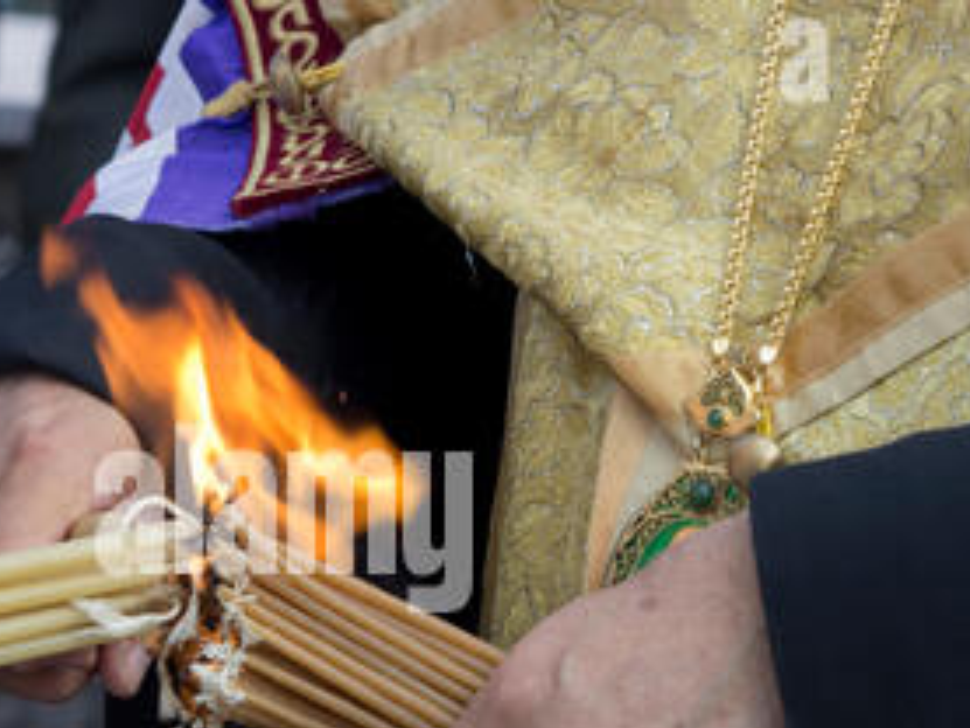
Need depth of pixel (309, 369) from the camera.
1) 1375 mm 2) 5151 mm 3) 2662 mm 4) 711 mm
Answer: 4
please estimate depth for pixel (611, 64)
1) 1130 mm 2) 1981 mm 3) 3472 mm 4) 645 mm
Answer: 4
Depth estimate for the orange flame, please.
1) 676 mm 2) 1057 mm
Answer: 1
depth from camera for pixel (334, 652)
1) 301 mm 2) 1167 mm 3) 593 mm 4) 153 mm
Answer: 3
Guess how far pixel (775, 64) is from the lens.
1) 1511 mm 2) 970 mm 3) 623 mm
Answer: 3
